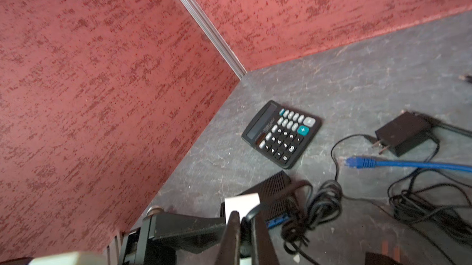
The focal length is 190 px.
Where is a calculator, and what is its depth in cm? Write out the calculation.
Location: (280, 132)
Edge pixels: (264, 155), (295, 109)
Span in pixels = sqrt((295 - 264)^2 + (155 - 109)^2) = 55 px
True span ≈ 12.1 cm
Distance = focal length * true span / span in pixels = 190 * 12.1 / 55 = 41.8 cm
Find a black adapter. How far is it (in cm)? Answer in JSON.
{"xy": [404, 132], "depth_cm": 24.4}
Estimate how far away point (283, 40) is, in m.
0.64
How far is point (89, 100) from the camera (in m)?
0.57
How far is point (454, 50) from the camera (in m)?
0.30
